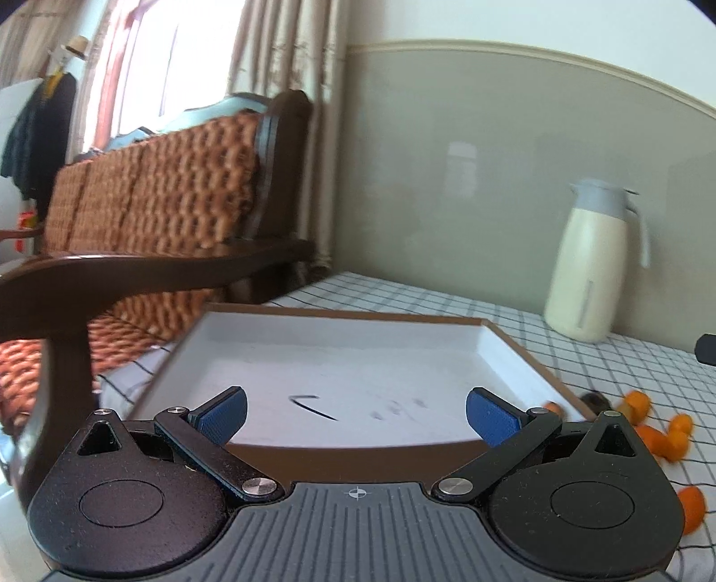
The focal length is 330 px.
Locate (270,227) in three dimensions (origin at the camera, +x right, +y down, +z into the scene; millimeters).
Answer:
(-174, -164, 643)

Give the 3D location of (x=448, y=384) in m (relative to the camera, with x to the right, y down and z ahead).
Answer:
(0.093, 0.077, 0.325)

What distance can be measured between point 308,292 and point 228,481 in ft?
1.722

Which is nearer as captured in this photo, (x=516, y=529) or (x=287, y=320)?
(x=516, y=529)

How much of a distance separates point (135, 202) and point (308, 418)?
33.81 inches

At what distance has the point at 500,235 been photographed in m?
0.616

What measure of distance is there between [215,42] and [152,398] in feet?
4.290

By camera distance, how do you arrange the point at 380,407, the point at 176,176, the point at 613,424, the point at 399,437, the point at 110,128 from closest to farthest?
the point at 613,424 → the point at 399,437 → the point at 380,407 → the point at 176,176 → the point at 110,128

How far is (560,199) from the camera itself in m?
0.543

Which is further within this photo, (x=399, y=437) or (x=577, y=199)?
(x=577, y=199)

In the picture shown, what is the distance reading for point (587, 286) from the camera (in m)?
0.442

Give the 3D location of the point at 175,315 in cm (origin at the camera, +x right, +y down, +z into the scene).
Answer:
(-39.6, 1.4, 65.1)

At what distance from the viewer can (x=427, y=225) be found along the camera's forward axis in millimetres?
675

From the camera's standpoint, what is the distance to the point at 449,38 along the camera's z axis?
0.535 metres

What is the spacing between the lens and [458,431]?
0.255m

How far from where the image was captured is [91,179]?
911 millimetres

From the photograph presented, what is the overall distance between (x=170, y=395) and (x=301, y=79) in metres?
0.728

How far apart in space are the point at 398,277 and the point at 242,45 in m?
0.748

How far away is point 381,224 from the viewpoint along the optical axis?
2.348 ft

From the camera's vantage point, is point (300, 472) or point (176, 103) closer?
point (300, 472)

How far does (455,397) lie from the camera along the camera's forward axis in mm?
304

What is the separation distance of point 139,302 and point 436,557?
860 mm

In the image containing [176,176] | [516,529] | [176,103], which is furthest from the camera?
[176,103]
